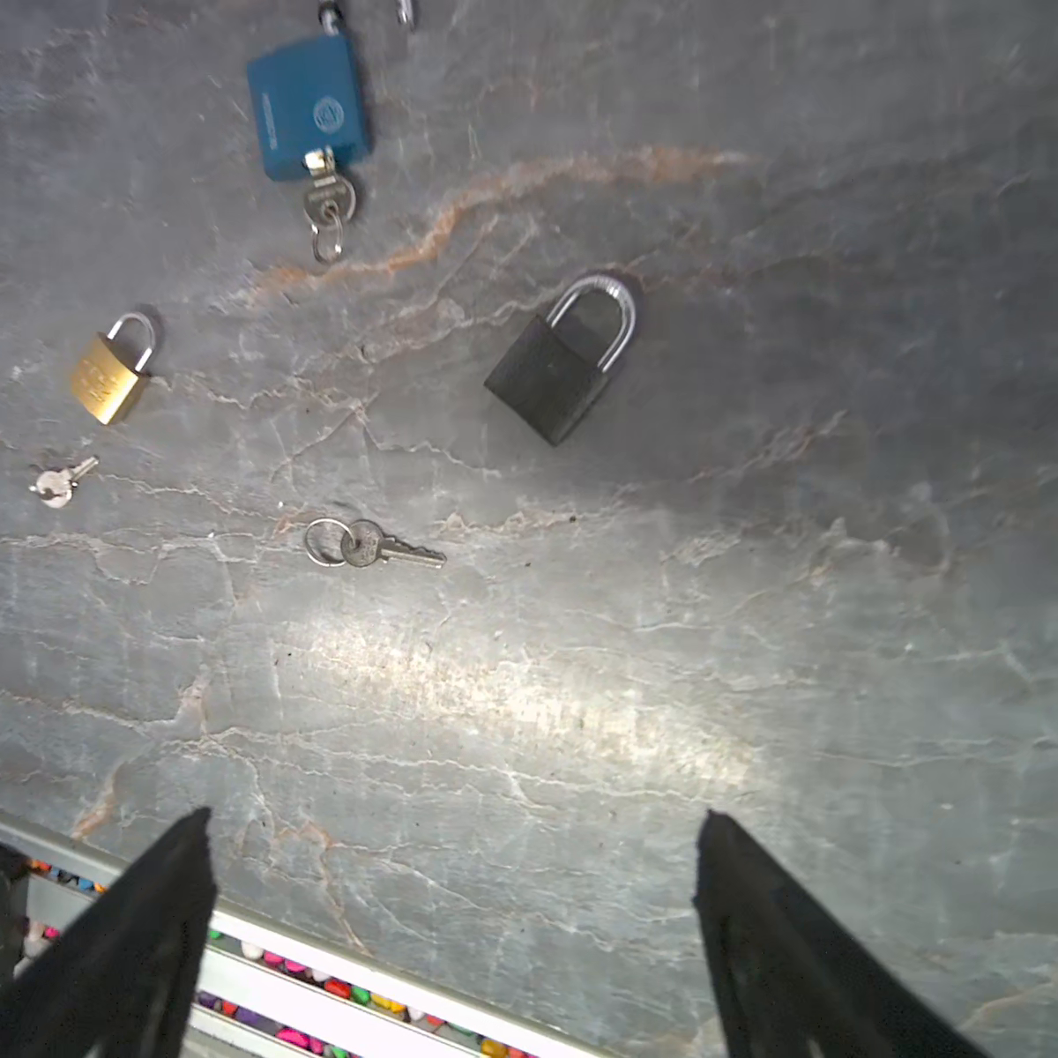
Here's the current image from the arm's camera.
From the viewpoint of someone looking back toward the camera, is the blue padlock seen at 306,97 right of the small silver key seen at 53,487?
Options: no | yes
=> no
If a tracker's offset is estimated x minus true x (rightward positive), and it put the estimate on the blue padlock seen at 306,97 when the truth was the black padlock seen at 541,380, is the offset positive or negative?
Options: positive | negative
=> negative
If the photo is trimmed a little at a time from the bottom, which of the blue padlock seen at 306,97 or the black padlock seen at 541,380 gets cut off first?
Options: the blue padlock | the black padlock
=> the black padlock
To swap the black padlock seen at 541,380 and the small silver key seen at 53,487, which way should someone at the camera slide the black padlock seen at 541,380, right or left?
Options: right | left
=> left
